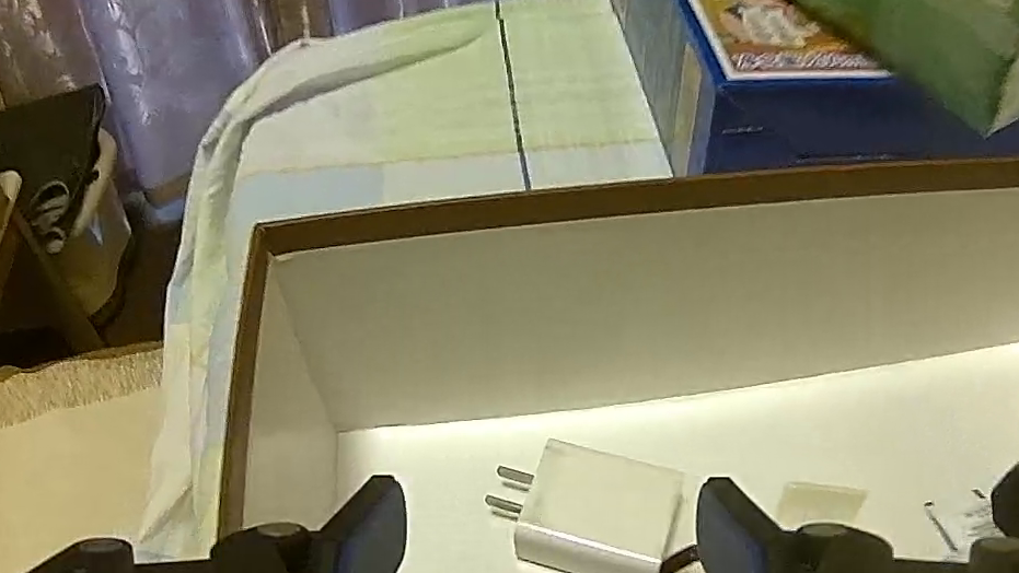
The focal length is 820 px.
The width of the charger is 4 cm.
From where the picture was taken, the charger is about 27 cm away.
